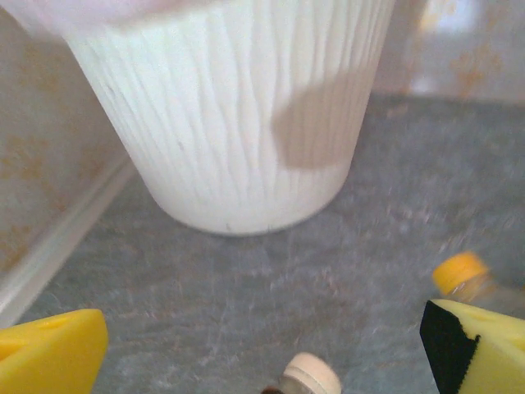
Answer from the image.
Quick one: tapping the white cap at pixel x=312, y=376 to move it farther from the orange cap at pixel x=460, y=272. right or left side, as seen in the image?
A. right
B. left
Answer: A
If the next step is backing off from the orange cap at pixel x=460, y=272, which way, left or right in the camera image, should the gripper head?
A. left
B. right
Answer: A
